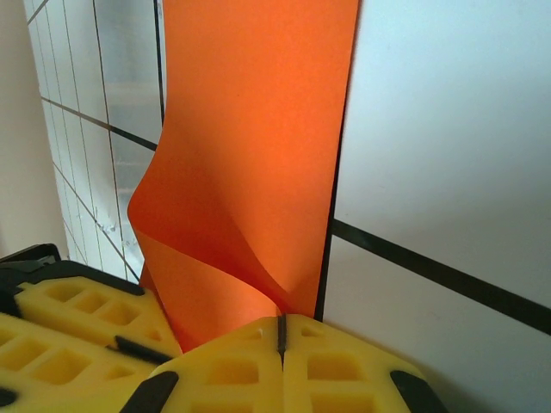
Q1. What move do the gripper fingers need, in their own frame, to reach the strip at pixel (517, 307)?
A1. 35mm to the right, then 36mm up, then 29mm back.

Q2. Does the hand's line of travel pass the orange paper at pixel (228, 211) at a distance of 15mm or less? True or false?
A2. False.

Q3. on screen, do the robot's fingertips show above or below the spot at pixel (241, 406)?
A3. Above.

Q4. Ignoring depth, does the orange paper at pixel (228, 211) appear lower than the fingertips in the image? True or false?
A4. False.

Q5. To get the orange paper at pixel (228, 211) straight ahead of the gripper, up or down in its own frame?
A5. Up.

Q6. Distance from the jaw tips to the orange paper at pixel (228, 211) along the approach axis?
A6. 34mm.

